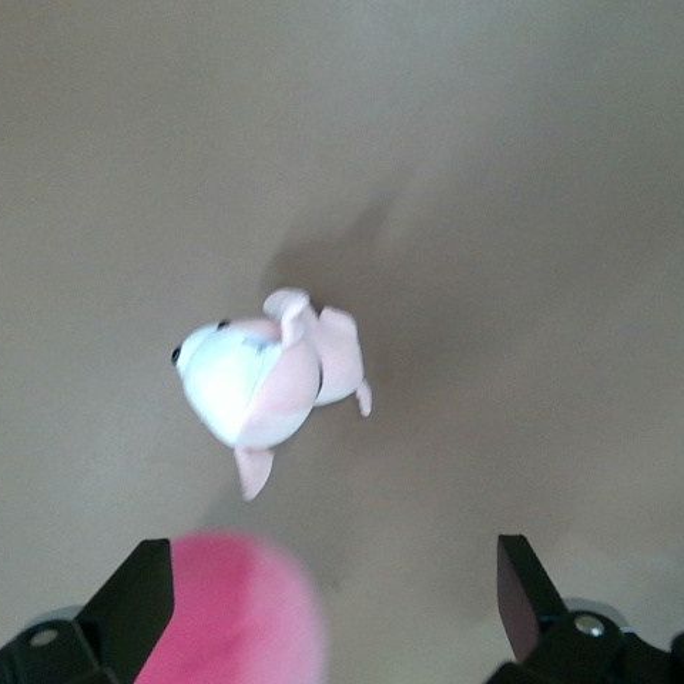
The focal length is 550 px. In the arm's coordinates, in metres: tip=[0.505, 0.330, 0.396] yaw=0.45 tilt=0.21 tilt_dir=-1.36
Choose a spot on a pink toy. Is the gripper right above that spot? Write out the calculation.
Pink toy: pixel (255, 376)
Where the gripper would land: (376, 276)
Error right in the image ≈ -0.082 m
Error up in the image ≈ -0.040 m
Image right, in the arm's axes = (cos(yaw), sin(yaw)) = (cos(0.45), sin(0.45)) = (0.900, 0.435)
Image up, in the arm's axes = (-sin(yaw), cos(yaw)) = (-0.435, 0.900)
Move = error right * image right + error up * image up = -0.082 * (0.900, 0.435) + (-0.040) * (-0.435, 0.900) = (-0.056, -0.072) m
Target = tip + move = (0.505, 0.330) + (-0.056, -0.072) = (0.449, 0.258) m
Distance to move = sqrt((-0.056)^2 + (-0.072)^2) = 0.091 m
Lined up (within 0.02 m)? 0.091 >= 0.02, so no
